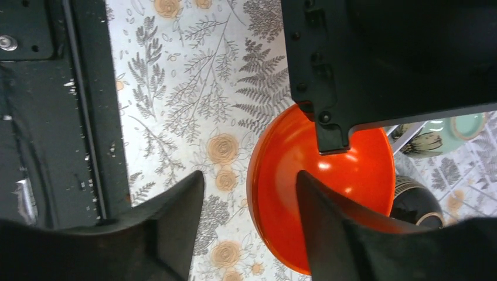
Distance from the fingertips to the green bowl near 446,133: 0.288 meters.
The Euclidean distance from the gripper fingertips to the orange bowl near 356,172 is 0.091 meters.
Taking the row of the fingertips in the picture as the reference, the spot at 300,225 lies below it.
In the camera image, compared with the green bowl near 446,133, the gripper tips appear lower.
